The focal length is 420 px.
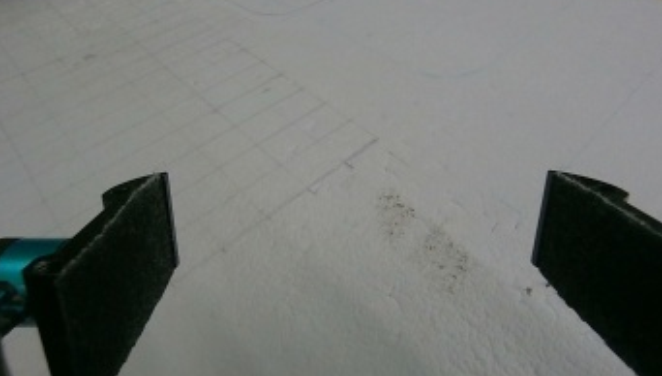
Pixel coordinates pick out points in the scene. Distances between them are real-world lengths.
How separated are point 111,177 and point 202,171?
0.044m

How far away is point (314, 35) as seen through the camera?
0.921 feet

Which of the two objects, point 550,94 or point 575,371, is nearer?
point 575,371

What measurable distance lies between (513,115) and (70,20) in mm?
313

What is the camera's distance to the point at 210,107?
232mm

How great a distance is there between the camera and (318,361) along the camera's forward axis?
0.145 m

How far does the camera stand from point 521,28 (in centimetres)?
28.6

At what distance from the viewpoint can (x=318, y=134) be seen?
0.218m

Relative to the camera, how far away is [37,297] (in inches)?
2.28

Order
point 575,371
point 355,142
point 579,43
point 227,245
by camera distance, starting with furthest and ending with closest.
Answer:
point 579,43 → point 355,142 → point 227,245 → point 575,371

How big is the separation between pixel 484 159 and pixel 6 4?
377mm

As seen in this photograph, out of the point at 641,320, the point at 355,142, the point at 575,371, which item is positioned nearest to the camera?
the point at 641,320

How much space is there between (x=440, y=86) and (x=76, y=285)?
221 millimetres

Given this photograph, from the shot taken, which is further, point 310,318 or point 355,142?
point 355,142

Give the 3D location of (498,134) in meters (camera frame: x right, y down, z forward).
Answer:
(0.085, -0.027, 0.218)

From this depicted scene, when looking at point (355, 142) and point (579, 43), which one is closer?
point (355, 142)

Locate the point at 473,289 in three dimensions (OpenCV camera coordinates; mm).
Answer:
(53, 38, 163)

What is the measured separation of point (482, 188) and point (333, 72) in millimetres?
113

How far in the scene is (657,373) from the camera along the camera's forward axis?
6.9 cm

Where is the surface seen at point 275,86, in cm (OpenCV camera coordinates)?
(-3.3, -6.0, 24.5)

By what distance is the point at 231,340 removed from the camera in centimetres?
14.9

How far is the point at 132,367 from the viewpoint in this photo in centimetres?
14.2

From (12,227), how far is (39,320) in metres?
0.155
